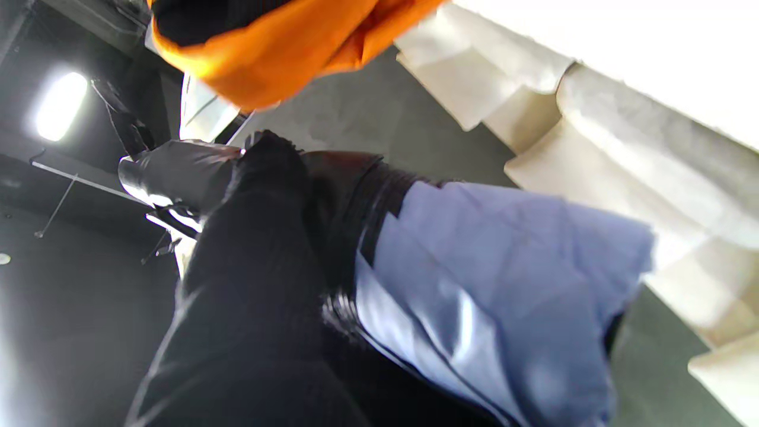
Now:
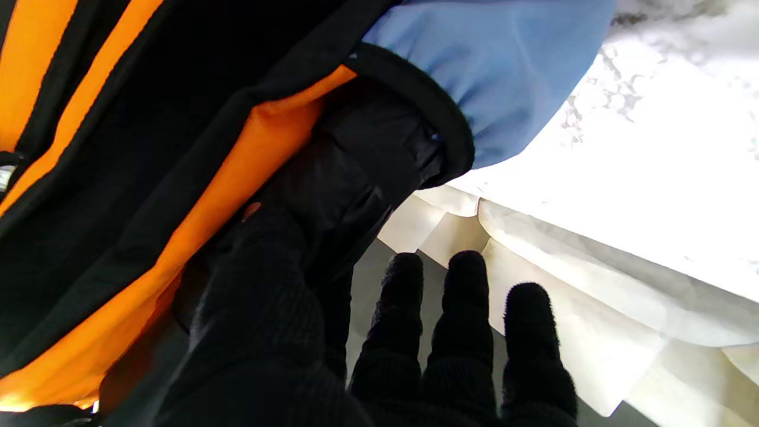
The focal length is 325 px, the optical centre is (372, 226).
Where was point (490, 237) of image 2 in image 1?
[562, 117]
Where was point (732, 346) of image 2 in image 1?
out of view
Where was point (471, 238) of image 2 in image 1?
[540, 116]
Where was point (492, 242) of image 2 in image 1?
[562, 123]
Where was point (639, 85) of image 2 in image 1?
out of view
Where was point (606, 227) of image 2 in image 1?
[707, 95]
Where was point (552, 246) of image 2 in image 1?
[628, 133]
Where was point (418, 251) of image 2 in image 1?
[481, 124]
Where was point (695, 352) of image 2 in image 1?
[733, 252]
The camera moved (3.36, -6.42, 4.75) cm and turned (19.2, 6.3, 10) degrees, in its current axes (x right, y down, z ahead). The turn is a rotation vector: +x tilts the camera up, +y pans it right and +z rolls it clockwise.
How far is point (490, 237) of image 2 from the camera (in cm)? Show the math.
Match in image 1: (562, 117)
Lens distortion: small
Without the rotation = (562, 117) rotated by (-19.2, -6.3, -10) degrees = (497, 207)
Disparity in y = 207 - 237 = -30 px
Pixels from centre = 207 - 226 = -19 px
Depth = (focal length · move down - pixels from centre · move ahead) / disparity = (325 · (-6.42) - (-19) · 4.75) / (-30) = (-2086.5 - (-90.25)) / (-30) = -1996.25 / (-30) = 66.5 cm
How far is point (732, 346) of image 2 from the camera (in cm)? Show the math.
Match in image 1: out of view, so can't triangulate
Estimated depth ≈ 40.9 cm
